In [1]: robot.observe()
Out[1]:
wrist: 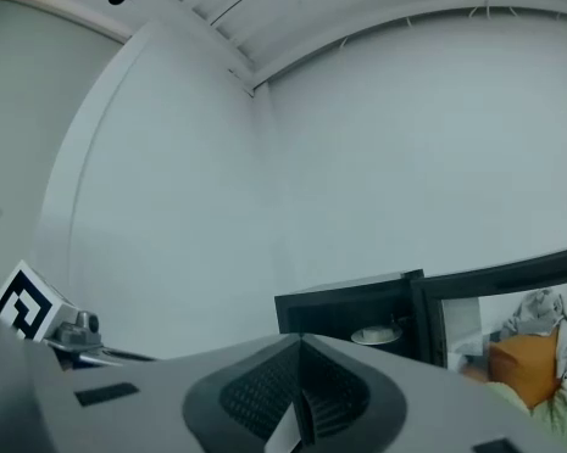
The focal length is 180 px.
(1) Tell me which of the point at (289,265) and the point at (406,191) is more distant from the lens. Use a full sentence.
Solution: As for the point at (289,265) and the point at (406,191), the farther away is the point at (289,265).
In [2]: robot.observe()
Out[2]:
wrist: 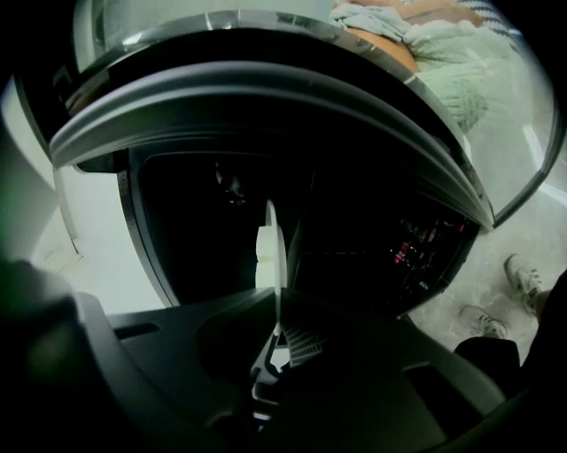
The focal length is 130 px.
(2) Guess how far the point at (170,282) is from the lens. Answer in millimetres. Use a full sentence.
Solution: The distance from the camera to the point at (170,282) is 119mm.
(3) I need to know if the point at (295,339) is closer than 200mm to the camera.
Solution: Yes
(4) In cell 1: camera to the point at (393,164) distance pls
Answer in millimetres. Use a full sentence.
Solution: The estimated depth of the point at (393,164) from the camera is 799mm.
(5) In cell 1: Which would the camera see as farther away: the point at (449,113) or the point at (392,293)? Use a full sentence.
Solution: Of the point at (449,113) and the point at (392,293), the one sitting further away is the point at (449,113).
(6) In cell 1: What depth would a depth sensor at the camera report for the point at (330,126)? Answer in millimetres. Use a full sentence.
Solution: Looking through the camera, the point at (330,126) is about 1038mm away.
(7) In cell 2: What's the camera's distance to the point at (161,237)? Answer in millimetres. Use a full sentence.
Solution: The distance between the lens and the point at (161,237) is 106mm.
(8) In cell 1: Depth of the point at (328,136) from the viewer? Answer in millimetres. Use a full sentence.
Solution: The z-distance from the camera to the point at (328,136) is 1035mm.
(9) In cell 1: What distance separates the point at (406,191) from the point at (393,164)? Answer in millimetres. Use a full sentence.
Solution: Taking depth into account, the point at (406,191) and the point at (393,164) are 156mm apart.
